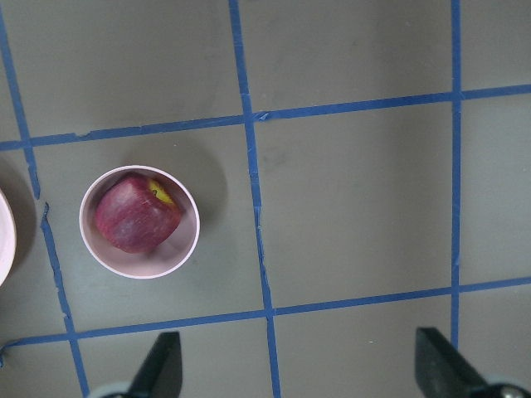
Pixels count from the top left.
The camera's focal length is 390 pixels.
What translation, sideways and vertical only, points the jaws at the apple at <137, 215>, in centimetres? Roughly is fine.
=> 14 to the left, 2 up
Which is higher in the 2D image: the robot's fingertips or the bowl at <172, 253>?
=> the bowl at <172, 253>
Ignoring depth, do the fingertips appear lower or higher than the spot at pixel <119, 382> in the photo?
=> higher
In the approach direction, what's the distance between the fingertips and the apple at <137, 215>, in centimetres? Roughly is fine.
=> 21
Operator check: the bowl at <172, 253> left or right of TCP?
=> left
